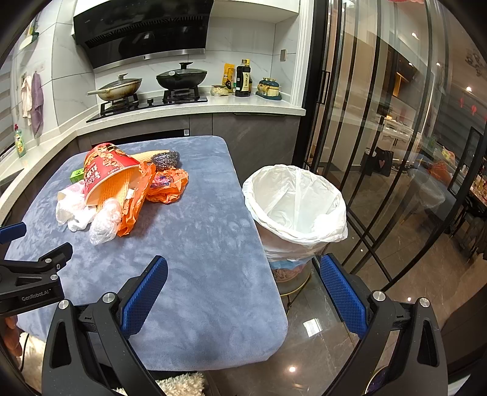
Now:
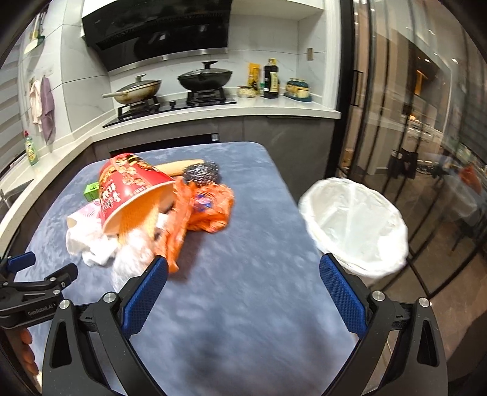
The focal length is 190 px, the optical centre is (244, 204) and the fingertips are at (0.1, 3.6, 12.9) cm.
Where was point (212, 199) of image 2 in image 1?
[170, 179]
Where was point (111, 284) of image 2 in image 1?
[89, 242]
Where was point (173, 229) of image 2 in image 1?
[135, 195]
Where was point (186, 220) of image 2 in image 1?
[145, 189]
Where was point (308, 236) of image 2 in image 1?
[245, 209]
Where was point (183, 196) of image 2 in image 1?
[145, 173]
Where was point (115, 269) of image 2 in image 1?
[93, 227]
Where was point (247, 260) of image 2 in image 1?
[192, 223]
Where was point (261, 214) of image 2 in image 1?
[208, 191]
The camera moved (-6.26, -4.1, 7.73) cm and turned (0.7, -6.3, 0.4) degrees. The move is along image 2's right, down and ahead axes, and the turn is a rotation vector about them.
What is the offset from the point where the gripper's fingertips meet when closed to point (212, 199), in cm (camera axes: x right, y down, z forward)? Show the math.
In image 1: (170, 179)
Lens distortion: too large to triangulate
Estimated depth ≈ 34.5 cm
Right of the camera = (x - centre x) * depth / focal length = (212 - 244) * 34.5 / 190 = -5.8 cm
Down from the camera = (y - centre y) * depth / focal length = (199 - 204) * 34.5 / 190 = -0.9 cm
Offset = (right, down, depth) - fingertips = (-5.8, -0.9, 34.5) - (0.1, 3.6, 12.9) = (-5.9, -4.5, 21.6) cm
If I closed now, would that point be between the fingertips? no
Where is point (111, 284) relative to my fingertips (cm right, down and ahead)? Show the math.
In image 1: (89, 242)
Lens distortion: too large to triangulate
Estimated depth ≈ 21.3 cm
Right of the camera ≈ -19.9 cm
Down from the camera ≈ 11.8 cm
Offset = (right, down, depth) - fingertips = (-19.9, 11.8, 21.3) - (0.1, 3.6, 12.9) = (-20.0, 8.2, 8.4) cm
If I closed now, would that point be between the fingertips? no
